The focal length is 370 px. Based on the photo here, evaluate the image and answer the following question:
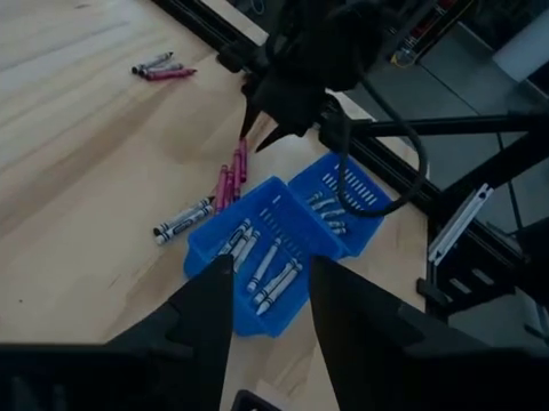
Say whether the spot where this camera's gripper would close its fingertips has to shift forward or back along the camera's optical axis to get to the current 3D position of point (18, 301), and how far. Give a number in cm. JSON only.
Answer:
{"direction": "forward", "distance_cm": 15.3}

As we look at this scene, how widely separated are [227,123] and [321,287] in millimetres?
457

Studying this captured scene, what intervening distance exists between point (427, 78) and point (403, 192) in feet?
12.116

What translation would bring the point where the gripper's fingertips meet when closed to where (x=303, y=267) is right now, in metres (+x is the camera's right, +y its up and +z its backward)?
(0.033, -0.052, -0.322)

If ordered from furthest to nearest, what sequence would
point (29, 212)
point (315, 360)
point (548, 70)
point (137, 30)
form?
point (548, 70)
point (137, 30)
point (315, 360)
point (29, 212)

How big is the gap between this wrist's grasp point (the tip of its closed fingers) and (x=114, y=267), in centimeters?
25.7

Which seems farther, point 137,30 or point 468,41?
point 468,41

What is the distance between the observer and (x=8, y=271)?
270mm

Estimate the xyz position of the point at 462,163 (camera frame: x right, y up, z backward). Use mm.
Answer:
(1475, 329, -3059)

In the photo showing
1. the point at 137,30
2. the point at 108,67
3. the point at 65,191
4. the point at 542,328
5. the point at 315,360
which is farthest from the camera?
the point at 542,328

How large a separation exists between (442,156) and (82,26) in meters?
2.884

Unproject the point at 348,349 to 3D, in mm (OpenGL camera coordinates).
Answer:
(15, -31, -80)

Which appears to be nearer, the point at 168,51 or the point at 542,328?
the point at 168,51

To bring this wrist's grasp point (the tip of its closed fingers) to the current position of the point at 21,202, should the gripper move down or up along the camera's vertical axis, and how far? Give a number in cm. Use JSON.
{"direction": "up", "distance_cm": 2.3}

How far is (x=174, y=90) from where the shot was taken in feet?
1.651

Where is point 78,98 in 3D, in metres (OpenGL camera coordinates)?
(-0.224, 0.122, -0.403)

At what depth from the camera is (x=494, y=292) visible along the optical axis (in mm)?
723

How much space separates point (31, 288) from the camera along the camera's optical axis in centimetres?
27.3

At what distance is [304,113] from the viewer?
0.394 m

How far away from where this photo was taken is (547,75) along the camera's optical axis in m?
4.462

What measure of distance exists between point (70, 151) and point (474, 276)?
27.75 inches

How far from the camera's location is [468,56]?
15.790ft

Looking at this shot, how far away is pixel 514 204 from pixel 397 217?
3.290 m

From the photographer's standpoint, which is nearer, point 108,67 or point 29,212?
point 29,212

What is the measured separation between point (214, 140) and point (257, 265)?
18.3cm

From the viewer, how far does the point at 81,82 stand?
0.418m

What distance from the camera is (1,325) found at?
24.9 centimetres
